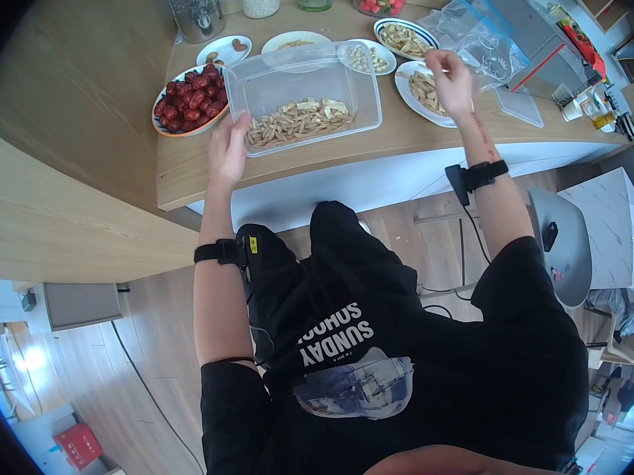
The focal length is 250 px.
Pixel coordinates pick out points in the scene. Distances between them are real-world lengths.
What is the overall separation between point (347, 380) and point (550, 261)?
2.547ft

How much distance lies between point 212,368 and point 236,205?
0.55 m

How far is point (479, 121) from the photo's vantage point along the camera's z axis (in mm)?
286

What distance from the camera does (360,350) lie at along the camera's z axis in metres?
0.34

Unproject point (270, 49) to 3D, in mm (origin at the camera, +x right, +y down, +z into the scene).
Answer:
(-111, -412, 414)

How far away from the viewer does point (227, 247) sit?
12.76 inches

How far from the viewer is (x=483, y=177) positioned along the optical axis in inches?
11.75

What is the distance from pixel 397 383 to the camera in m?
0.23

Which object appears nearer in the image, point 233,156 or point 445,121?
point 233,156

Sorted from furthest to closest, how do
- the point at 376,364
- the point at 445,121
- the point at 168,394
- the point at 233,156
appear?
1. the point at 168,394
2. the point at 445,121
3. the point at 233,156
4. the point at 376,364

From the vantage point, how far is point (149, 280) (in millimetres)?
1182

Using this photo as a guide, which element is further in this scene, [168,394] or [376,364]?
[168,394]

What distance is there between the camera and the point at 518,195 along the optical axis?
0.871 ft

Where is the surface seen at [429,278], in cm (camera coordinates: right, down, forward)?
(61.4, 23.1, 123.1)

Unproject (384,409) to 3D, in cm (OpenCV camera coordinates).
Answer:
(6.8, 18.3, 20.3)

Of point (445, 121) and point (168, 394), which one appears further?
point (168, 394)

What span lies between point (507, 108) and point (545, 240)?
416 millimetres

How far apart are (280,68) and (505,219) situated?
1.533 feet

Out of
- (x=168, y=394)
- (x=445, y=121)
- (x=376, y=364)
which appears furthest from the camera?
(x=168, y=394)

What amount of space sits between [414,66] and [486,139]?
10.71 inches

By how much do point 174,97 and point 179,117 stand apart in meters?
0.05

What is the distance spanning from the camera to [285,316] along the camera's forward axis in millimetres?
429

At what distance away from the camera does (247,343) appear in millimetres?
299
